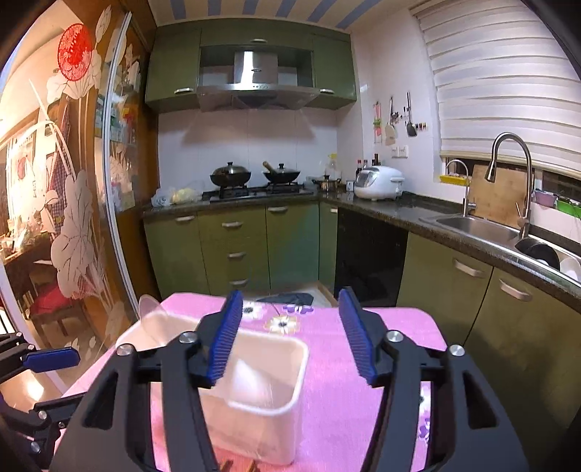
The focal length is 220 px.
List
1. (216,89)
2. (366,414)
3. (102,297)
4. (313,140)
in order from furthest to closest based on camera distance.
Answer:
(313,140)
(216,89)
(102,297)
(366,414)

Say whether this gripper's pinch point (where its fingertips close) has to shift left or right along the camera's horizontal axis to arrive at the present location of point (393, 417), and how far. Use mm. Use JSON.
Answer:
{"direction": "right", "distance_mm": 26}

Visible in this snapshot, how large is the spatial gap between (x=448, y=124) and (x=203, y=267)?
1937 mm

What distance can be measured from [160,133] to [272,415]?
2.169m

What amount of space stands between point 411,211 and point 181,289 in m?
1.594

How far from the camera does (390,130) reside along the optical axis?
1.459 meters

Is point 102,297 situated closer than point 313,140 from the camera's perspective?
Yes

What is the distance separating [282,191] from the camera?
170.1cm

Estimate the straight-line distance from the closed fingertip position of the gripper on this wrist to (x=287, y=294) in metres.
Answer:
1.707

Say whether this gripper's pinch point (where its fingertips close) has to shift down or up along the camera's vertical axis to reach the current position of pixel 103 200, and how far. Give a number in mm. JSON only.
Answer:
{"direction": "up", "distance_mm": 229}

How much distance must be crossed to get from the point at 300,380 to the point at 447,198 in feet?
4.640

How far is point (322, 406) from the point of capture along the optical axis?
0.220 meters

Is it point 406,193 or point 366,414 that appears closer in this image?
point 366,414

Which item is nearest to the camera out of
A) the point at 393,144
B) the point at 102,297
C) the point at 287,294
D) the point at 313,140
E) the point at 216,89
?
the point at 102,297

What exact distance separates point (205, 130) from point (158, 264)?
1209mm

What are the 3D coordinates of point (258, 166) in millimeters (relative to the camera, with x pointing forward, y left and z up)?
(1938, 274, 660)

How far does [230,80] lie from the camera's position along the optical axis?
5.345 ft

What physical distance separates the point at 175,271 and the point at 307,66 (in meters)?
2.008

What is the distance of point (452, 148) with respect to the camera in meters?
1.029

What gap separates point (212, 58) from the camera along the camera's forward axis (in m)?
1.384

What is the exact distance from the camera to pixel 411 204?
1163 mm

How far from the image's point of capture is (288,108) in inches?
71.96

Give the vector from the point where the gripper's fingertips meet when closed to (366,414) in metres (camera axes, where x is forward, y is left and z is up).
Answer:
(0.069, -0.093, -0.176)

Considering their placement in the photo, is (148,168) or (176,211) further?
(148,168)

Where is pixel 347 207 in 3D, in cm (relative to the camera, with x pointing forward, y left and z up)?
(125.2, -33.7, 18.9)

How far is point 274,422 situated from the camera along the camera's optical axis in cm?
9.0

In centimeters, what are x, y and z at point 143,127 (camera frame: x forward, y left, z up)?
(132.8, 114.3, 88.3)
